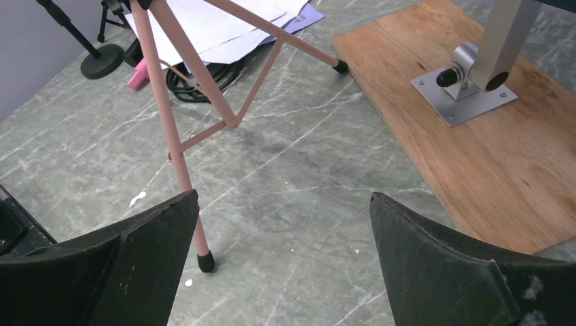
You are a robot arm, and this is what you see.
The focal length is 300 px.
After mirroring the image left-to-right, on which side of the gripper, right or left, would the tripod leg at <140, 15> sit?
Right

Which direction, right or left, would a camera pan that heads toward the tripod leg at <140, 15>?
Left

